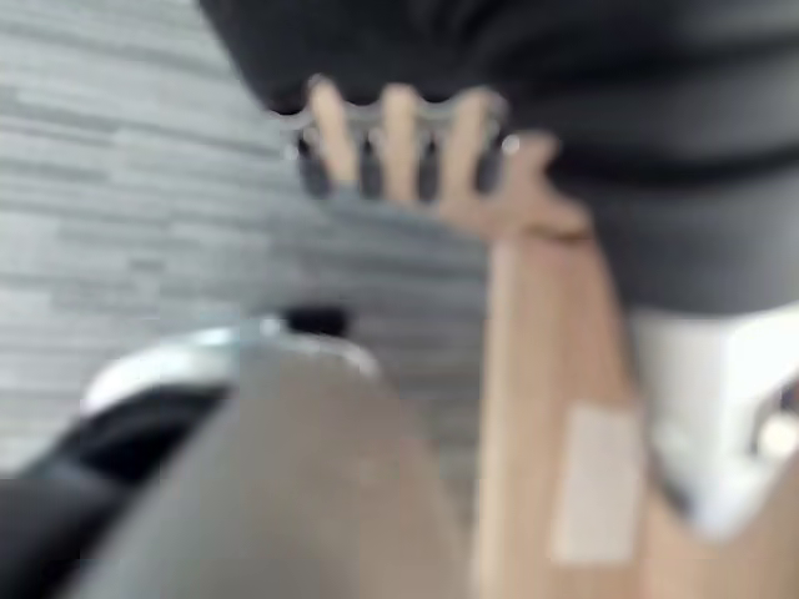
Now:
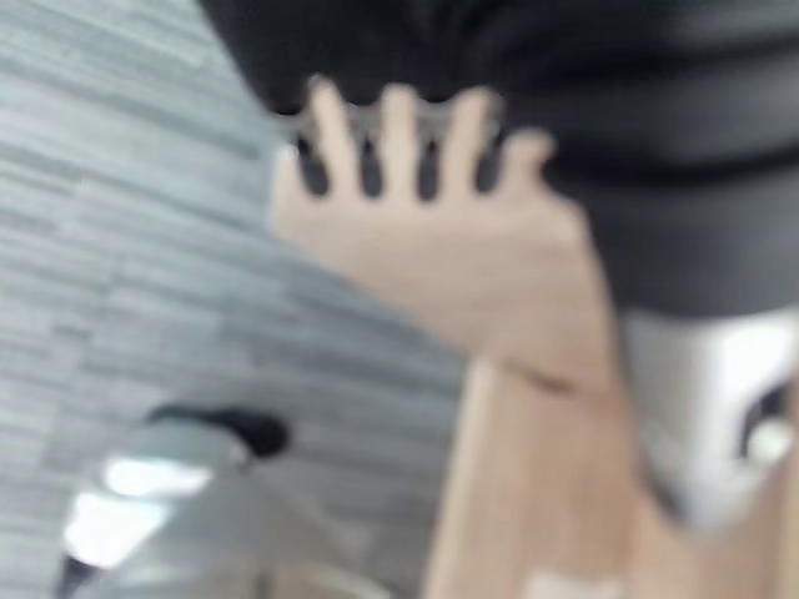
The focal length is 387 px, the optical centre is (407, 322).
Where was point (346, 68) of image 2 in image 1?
on the gripper
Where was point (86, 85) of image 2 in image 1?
[102, 41]
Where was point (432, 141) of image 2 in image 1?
on the gripper
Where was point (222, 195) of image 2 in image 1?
[245, 126]
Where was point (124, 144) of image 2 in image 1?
[148, 90]
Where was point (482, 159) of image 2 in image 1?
on the gripper
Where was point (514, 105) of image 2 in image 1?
on the gripper
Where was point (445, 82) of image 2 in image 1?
on the gripper
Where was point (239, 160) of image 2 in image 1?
hidden
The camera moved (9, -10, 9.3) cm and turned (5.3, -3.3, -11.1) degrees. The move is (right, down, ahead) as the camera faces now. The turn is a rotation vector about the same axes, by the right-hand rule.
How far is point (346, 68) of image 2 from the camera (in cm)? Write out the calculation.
Match in image 1: it moves with the camera, so can't triangulate
Depth ~ 8.1 cm
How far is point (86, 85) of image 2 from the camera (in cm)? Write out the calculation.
Match in image 1: (102, 41)
Lens distortion: small
Without the rotation = (102, 41) rotated by (-5.3, 3.3, 11.1) degrees = (204, 56)
Parallax in x = 204 - 86 = 118 px
Pixels from centre = 204 - 407 = -203 px
Depth = (focal length * move right - pixels from centre * move ahead) / parallax = (387 * 9 - (-203) * 9.3) / 118 = (3483 - (-1887.9)) / 118 = 5370.9 / 118 = 45.5 cm
